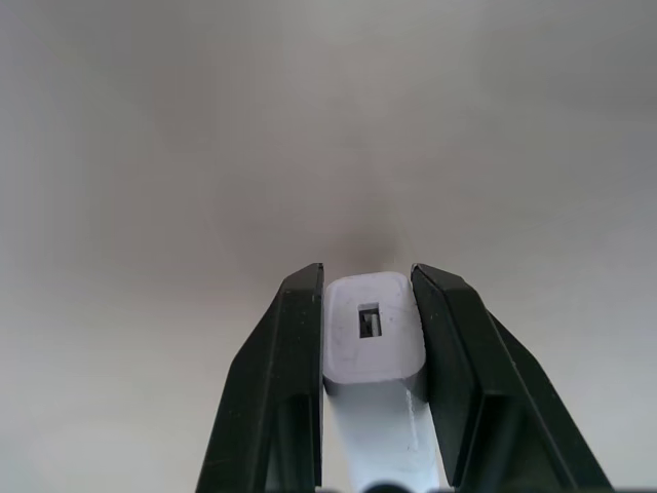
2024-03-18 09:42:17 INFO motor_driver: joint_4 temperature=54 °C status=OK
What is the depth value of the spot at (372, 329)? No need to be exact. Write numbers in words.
nine centimetres

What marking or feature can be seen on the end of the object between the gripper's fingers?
It has a small dark rectangular opening on its end, with a few faint scuffs around it.

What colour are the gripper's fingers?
The gripper's fingers are black.

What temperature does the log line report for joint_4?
54 °C

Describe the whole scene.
Two gripper fingers reach in from the bottom of the view with a pale, rounded block-like object between them. Behind them is a plain, blurry, light grey surface with soft shadows and nothing else distinct on it.

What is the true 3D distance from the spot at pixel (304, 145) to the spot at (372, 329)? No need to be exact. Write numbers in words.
five centimetres

